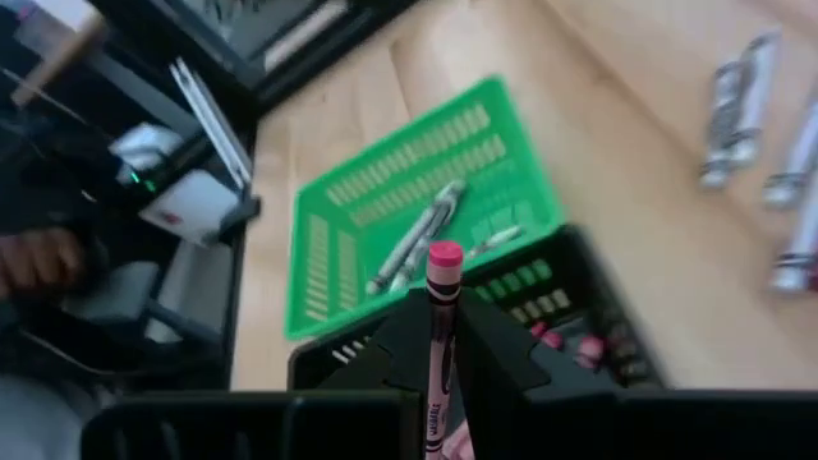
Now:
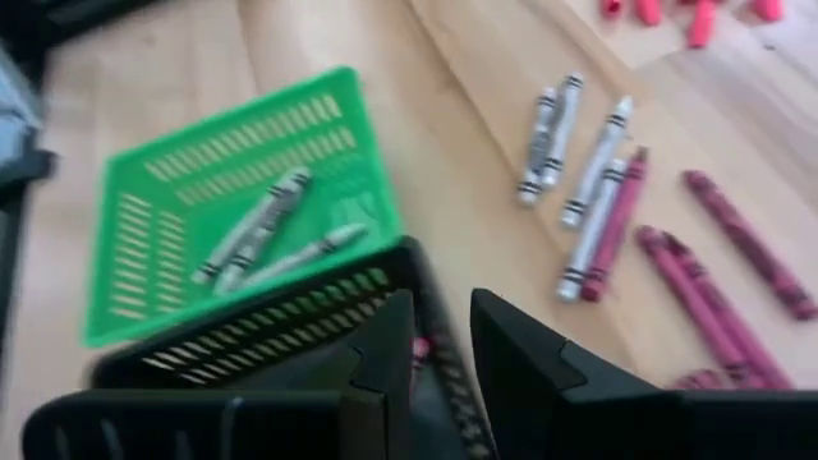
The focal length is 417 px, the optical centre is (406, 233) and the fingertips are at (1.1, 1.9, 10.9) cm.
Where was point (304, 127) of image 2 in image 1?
[456, 141]
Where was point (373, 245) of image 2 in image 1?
[532, 237]
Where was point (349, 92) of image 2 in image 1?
[498, 99]
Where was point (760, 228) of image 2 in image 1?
out of view
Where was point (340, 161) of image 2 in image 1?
[493, 170]
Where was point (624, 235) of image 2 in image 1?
out of view
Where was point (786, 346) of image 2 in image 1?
out of view
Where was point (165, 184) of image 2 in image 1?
[341, 208]
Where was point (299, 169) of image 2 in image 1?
[454, 182]
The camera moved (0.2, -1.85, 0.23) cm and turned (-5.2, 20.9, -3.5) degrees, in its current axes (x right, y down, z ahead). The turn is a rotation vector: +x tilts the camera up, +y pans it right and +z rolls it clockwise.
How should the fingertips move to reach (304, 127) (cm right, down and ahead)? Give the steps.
Match in image 1: (456, 141)
Lens distortion: small
Without the rotation = (456, 141) rotated by (5.2, -20.9, 3.5) degrees = (308, 96)
Disparity in y = 96 - 127 = -31 px
Pixels from centre = 96 - 233 = -137 px
Depth = (focal length × move down - pixels from centre × move ahead) / disparity = (417 × (-1.85) - (-137) × 0.23) / (-31) = (-771.45 - (-31.51)) / (-31) = -739.94 / (-31) = 23.9 cm
Right of the camera = (x - centre x) × depth / focal length = (304 - 406) × 23.9 / 417 = -5.8 cm
Down from the camera = (y - centre y) × depth / focal length = (127 - 233) × 23.9 / 417 = -6.1 cm
From the fingertips = (right, down, depth) - fingertips = (-5.8, -6.1, 23.9) - (1.1, 1.9, 10.9) = (-6.9, -8.0, 13.0) cm
Would closing now pinch that exact spot? no
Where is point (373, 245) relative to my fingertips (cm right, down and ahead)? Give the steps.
Match in image 1: (532, 237)
Lens distortion: small
Without the rotation = (532, 237) rotated by (5.2, -20.9, 3.5) degrees = (377, 202)
Disparity in y = 202 - 245 = -43 px
Pixels from centre = 202 - 233 = -31 px
Depth = (focal length × move down - pixels from centre × move ahead) / disparity = (417 × (-1.85) - (-31) × 0.23) / (-43) = (-771.45 - (-7.13)) / (-43) = -764.32 / (-43) = 17.8 cm
Right of the camera = (x - centre x) × depth / focal length = (373 - 406) × 17.8 / 417 = -1.4 cm
Down from the camera = (y - centre y) × depth / focal length = (245 - 233) × 17.8 / 417 = 0.5 cm
From the fingertips = (right, down, depth) - fingertips = (-1.4, 0.5, 17.8) - (1.1, 1.9, 10.9) = (-2.5, -1.4, 6.9) cm
Would closing now pinch that exact spot? no
